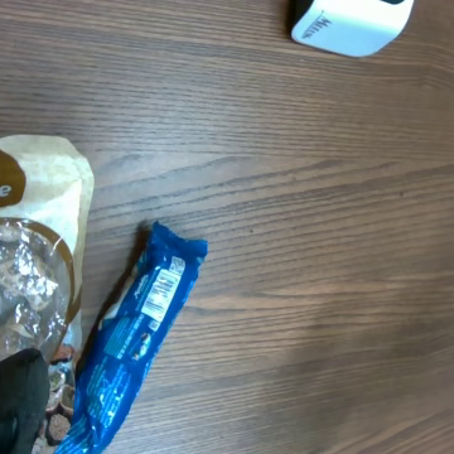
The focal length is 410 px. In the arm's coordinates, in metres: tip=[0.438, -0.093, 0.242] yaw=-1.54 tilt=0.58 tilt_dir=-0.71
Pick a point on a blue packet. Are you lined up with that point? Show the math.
Blue packet: pixel (136, 322)
Going straight down, the gripper lands at: (129, 258)
Offset right in the picture ≈ 0.001 m
Offset up in the picture ≈ -0.042 m
Picture right, in the arm's axes = (cos(yaw), sin(yaw)) = (cos(-1.54), sin(-1.54)) = (0.031, -1.000)
Picture up, in the arm's axes = (-sin(yaw), cos(yaw)) = (1.000, 0.031)
Move = offset right * picture right + offset up * picture up = 0.001 * (0.031, -1.000) + (-0.042) * (1.000, 0.031) = (-0.042, -0.002) m
Goal = tip + move = (0.438, -0.093) + (-0.042, -0.002) = (0.396, -0.095) m
Length of the move = sqrt((-0.042)^2 + (-0.002)^2) = 0.042 m
Lined up (within 0.02 m)? 0.042 >= 0.02, so no
